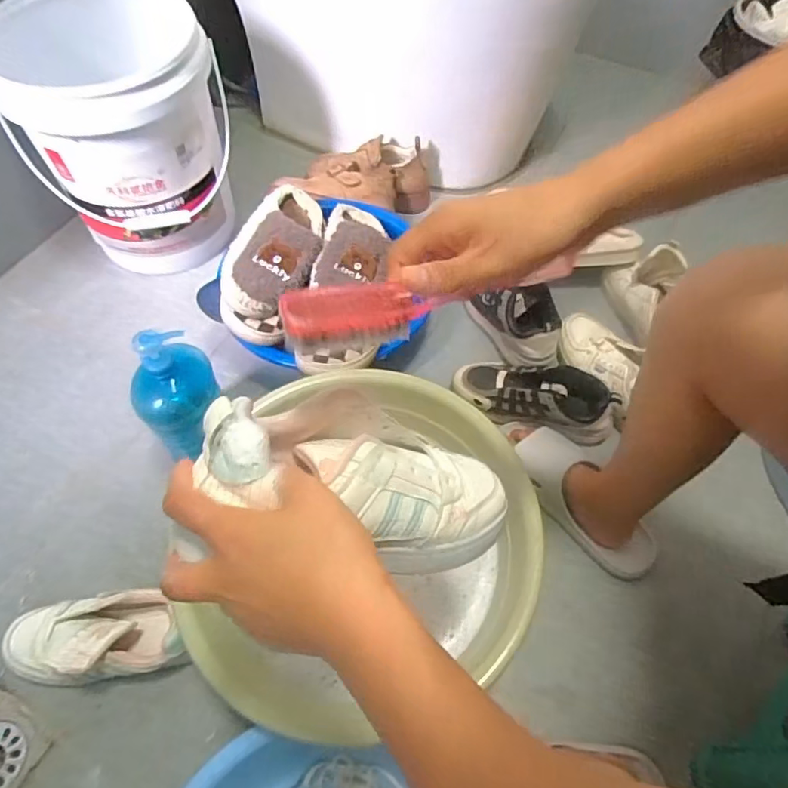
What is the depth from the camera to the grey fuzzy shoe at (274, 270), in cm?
81.2
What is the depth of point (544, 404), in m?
0.776
